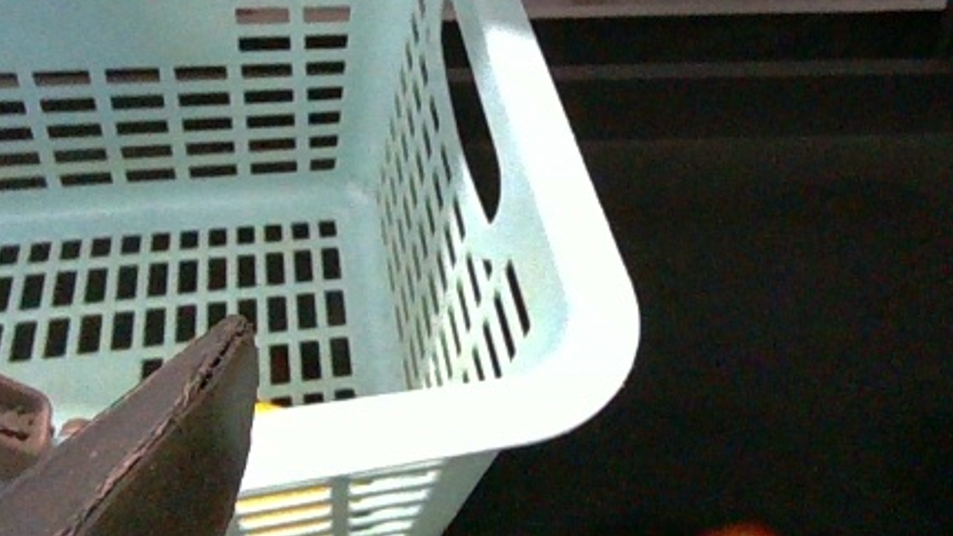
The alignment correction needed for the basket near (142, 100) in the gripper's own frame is 20.7cm left and 12.2cm down.
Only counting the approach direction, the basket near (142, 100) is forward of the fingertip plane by 31.1cm.
